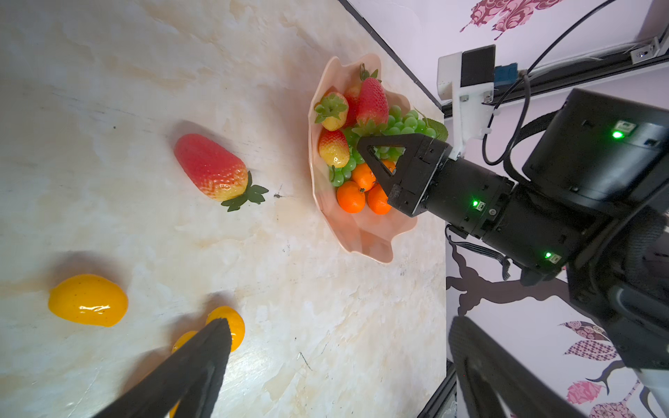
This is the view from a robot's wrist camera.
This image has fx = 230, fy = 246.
- need to line up on the strawberry located at x=217, y=171, how much each way
A: 3.8 inches to the left; 0.9 inches down
B: 3.8 inches to the right; 0.9 inches up
C: 3.8 inches to the left; 0.9 inches up
D: 3.8 inches to the right; 0.9 inches down
- C
- How far left or right of the fingertips is the fruit bowl located at x=366, y=231?
A: 1.7 inches to the right
B: 1.7 inches to the left
- A
- Quick one: lateral offset from the jaws to the tangerine located at x=349, y=192?
- 0.7 inches to the right.
